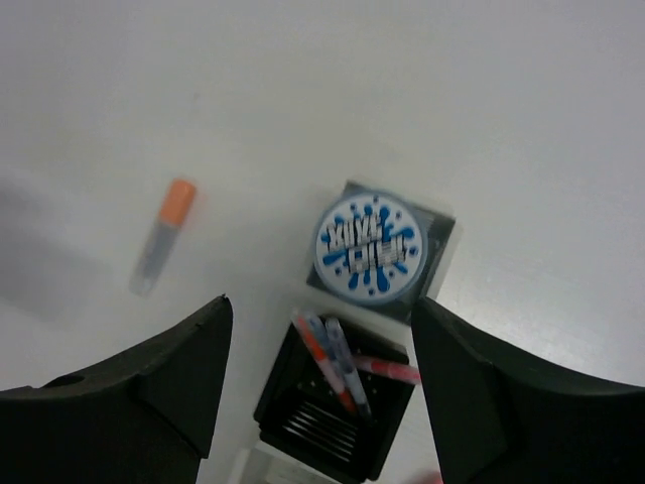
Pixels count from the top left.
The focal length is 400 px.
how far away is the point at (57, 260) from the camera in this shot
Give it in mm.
Somewhere near 407 mm.
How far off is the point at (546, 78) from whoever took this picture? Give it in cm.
It's roughly 35.1 cm from the lens.
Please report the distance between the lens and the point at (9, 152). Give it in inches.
17.0 in, roughly.
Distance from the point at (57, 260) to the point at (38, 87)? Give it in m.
0.200 m
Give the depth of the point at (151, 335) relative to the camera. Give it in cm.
It's roughly 38.1 cm from the lens.
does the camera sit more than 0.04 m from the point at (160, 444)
yes
